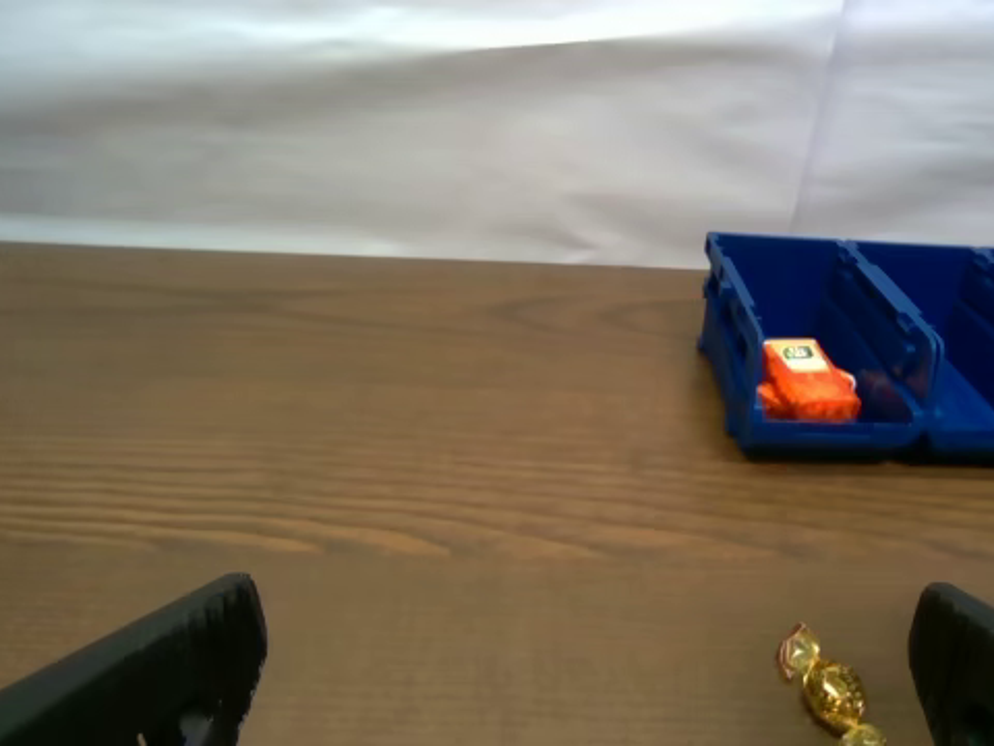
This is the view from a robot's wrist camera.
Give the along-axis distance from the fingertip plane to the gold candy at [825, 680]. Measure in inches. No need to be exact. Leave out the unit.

5

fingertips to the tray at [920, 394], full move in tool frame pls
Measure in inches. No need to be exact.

right: 7; down: 4; forward: 10

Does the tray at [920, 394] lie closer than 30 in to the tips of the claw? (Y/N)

Y

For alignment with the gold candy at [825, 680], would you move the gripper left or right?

right

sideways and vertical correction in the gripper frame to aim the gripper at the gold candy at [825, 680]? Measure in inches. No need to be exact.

right: 4; down: 6

